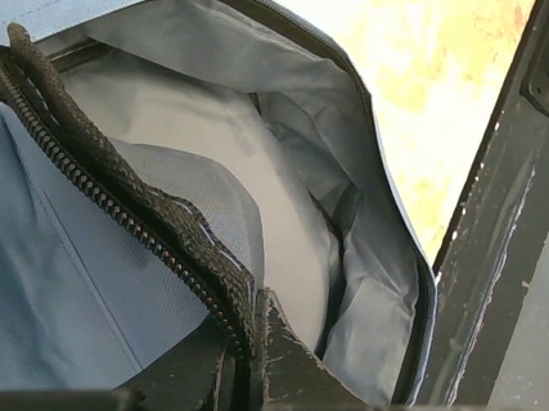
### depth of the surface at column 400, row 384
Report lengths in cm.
~29.6 cm.

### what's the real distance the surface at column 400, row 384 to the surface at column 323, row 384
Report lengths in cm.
~24.1 cm.

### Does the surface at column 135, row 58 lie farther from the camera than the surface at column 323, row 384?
Yes.

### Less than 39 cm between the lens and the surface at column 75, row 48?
Yes.

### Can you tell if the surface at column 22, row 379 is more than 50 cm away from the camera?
No.

